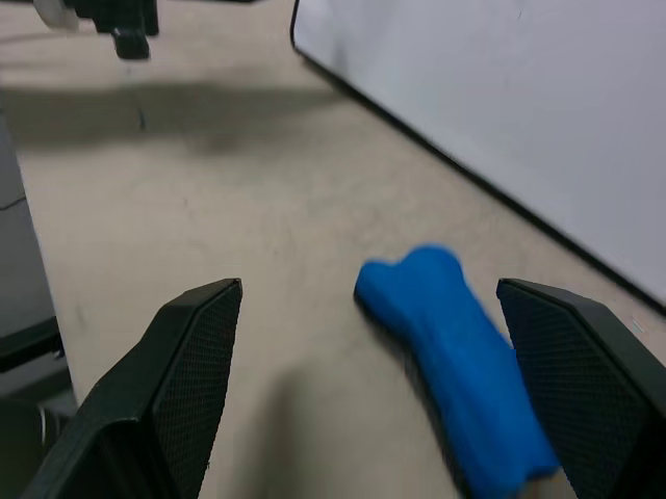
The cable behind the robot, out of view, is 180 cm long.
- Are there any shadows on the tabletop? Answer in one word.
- Yes
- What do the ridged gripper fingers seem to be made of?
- Black plastic or rubber
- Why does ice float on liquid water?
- Ice floats because it is less dense than liquid water.
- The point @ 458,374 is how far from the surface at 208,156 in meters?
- About 0.158 metres
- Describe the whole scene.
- A blue, bone-shaped object lies on a beige surface between two black gripper fingers. A large white panel with a dark edge fills the upper right. Part of a dark object shows at the upper left, with a soft shadow below it.
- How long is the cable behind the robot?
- The cable behind the robot is 180 cm long.
